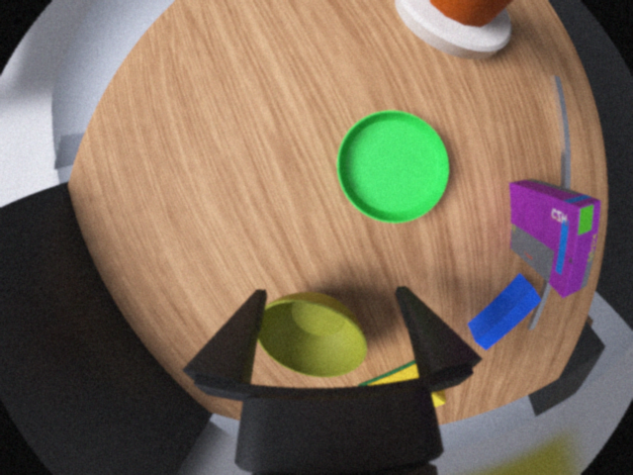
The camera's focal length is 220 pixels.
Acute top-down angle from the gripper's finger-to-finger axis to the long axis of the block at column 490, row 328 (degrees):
56
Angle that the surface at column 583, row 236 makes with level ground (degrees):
1
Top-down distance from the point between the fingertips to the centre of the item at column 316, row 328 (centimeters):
5.9
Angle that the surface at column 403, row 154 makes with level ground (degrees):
0
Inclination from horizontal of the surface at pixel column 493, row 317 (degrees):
90
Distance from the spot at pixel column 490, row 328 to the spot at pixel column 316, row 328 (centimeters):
16.2
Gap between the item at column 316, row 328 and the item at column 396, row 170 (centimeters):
6.3
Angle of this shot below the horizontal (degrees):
65
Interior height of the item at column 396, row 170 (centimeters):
1.1
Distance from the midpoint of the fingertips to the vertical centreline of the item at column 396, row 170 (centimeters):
8.1
